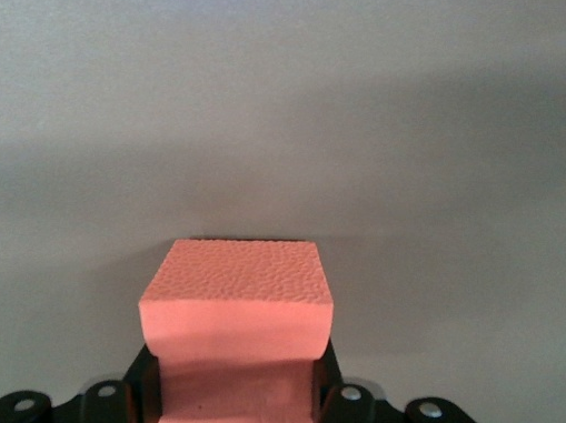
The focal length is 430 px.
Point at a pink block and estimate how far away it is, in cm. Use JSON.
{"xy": [237, 312], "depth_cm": 13.2}
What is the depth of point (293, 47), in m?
0.161
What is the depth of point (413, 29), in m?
0.161
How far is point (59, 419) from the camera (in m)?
0.110
